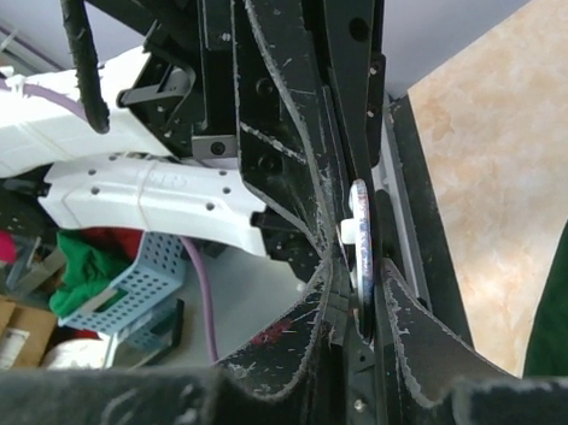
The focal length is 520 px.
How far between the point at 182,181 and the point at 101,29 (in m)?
0.31

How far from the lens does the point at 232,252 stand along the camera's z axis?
76.7 cm

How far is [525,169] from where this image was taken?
45.4 centimetres

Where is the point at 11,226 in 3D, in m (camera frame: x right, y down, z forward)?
(-0.234, 0.012, 0.501)

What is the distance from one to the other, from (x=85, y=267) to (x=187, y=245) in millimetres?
289

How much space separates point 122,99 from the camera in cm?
33.8

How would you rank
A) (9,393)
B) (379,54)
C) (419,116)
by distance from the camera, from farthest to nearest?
(419,116)
(379,54)
(9,393)

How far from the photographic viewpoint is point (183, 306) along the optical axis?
782mm

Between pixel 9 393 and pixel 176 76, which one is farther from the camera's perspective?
pixel 176 76

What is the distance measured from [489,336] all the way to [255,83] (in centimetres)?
30.7

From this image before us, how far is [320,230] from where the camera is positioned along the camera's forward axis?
0.16m

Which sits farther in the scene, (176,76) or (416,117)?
(416,117)

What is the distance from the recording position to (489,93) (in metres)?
0.54

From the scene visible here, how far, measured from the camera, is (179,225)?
1.553 feet

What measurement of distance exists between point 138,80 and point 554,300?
1.062 feet

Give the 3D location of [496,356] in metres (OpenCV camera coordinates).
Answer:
(0.166, 0.114, 0.390)

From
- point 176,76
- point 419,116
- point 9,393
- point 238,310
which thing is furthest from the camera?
point 238,310

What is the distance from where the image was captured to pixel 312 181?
15.8 centimetres

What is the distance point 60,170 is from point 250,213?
0.17 m

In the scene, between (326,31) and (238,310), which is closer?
(326,31)

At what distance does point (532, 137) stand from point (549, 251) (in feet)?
0.41

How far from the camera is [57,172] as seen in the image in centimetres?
48.0

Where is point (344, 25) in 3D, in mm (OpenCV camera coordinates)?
(20, -63, 174)
